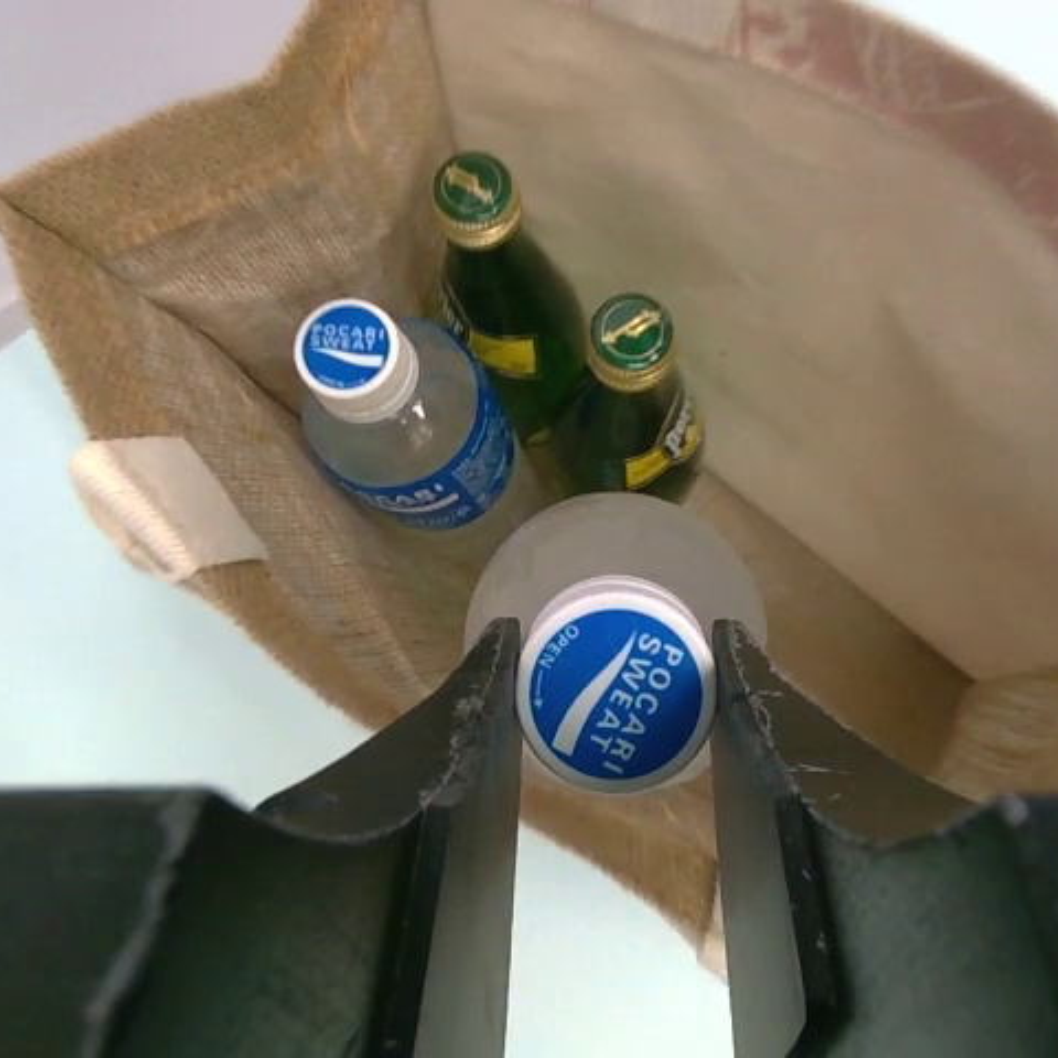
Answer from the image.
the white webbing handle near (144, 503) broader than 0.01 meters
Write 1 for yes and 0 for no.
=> 1
